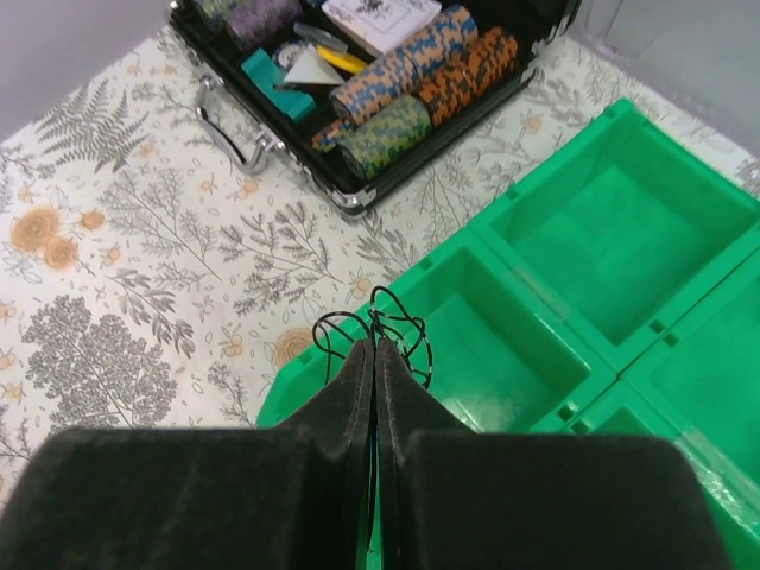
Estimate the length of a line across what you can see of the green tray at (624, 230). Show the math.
Physical size ≈ 12.0 cm
Edge pixels: (558, 152), (694, 302)
Size in pixels = √((694 - 558)² + (302 - 152)²) = 202 px
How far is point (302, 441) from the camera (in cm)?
3.6
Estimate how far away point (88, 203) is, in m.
0.421
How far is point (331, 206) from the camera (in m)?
0.391
